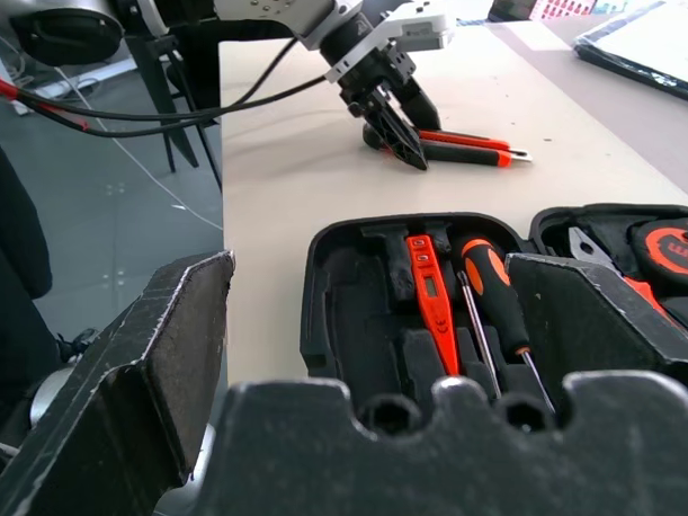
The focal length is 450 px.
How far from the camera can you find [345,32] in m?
0.359

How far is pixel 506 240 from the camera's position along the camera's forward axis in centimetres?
30.0

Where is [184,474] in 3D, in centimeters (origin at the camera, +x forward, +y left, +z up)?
(6.9, 2.5, -3.4)

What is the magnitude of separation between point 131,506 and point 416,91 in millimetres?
401

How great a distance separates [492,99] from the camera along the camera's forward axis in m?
0.497

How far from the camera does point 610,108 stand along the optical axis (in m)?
0.480

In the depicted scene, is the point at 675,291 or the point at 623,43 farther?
the point at 623,43

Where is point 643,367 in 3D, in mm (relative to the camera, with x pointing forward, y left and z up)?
(60, -41, -15)

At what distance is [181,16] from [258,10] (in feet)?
0.184

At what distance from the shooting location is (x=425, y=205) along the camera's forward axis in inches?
14.31

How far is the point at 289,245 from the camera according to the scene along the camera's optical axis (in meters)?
0.333

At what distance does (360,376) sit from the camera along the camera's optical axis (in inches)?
9.76

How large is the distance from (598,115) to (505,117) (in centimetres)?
10.1

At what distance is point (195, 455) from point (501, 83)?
55.5 cm

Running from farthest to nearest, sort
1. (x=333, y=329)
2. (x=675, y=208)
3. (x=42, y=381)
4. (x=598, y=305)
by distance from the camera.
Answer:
1. (x=42, y=381)
2. (x=675, y=208)
3. (x=333, y=329)
4. (x=598, y=305)

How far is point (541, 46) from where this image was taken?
0.611 meters

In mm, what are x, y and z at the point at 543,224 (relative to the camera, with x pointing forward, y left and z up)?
(307, -137, 23)

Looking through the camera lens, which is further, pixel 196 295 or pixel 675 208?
pixel 675 208

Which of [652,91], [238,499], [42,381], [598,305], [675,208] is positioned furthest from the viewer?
[652,91]

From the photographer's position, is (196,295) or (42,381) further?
(42,381)

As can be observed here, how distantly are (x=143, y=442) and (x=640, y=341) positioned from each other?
0.069m

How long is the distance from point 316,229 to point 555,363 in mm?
272

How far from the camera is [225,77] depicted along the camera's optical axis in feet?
1.752
